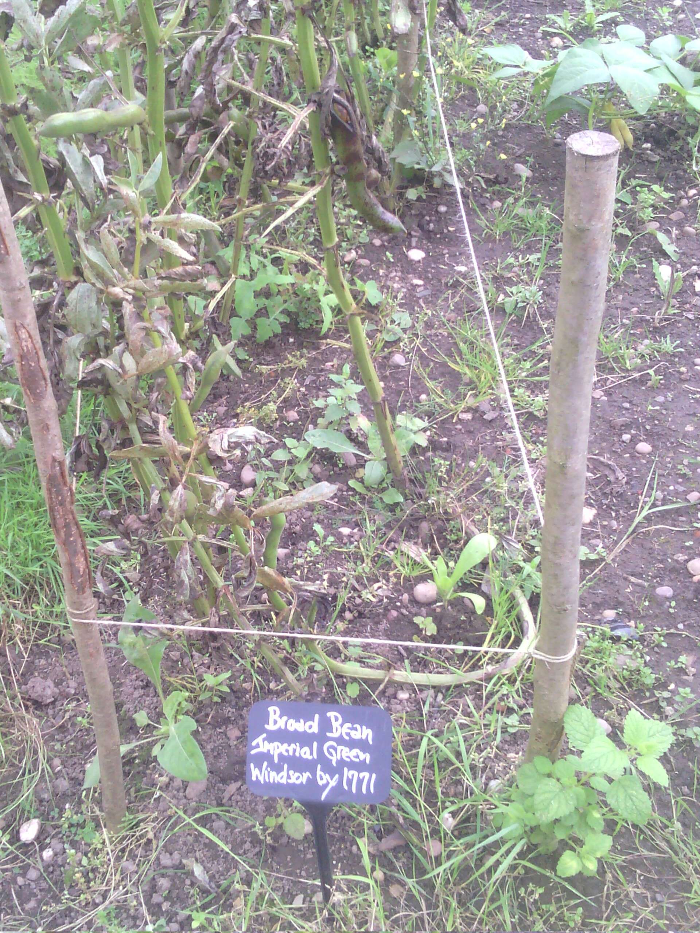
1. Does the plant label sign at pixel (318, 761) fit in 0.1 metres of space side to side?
yes
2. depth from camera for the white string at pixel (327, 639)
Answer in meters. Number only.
0.989
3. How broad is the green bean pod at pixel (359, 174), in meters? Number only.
0.022
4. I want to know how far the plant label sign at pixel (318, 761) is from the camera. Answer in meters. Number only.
0.867
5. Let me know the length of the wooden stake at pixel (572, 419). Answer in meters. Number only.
0.422
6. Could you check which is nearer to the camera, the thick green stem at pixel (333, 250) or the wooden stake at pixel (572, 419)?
wooden stake
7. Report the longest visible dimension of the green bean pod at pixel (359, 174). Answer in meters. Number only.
0.117
